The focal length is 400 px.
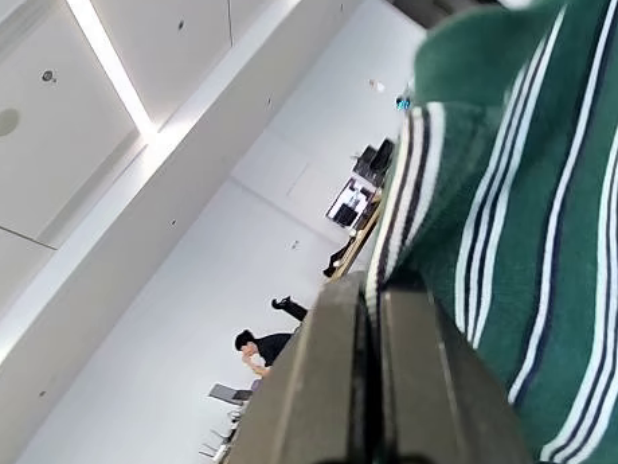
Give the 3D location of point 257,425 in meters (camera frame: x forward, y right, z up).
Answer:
(0.058, -0.008, -0.028)

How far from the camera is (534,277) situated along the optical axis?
0.356 ft

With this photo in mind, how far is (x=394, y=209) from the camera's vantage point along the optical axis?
3.21 inches

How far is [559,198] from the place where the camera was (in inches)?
4.70

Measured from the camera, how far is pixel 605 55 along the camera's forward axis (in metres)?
0.140

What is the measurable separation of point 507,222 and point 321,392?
7.9 cm

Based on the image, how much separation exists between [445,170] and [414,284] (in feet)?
0.085

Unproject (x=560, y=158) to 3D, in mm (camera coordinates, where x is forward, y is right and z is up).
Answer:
(124, 79, 23)

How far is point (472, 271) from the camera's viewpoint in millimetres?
104

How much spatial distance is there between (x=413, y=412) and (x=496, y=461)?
12mm

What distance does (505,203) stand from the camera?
0.112 metres

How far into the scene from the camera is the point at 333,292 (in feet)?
0.247

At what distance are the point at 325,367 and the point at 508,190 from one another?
0.081m

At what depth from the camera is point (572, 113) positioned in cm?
13.0

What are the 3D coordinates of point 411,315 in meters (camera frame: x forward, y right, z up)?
(0.068, 0.018, -0.014)

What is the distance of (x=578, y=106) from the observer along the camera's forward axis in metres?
0.131
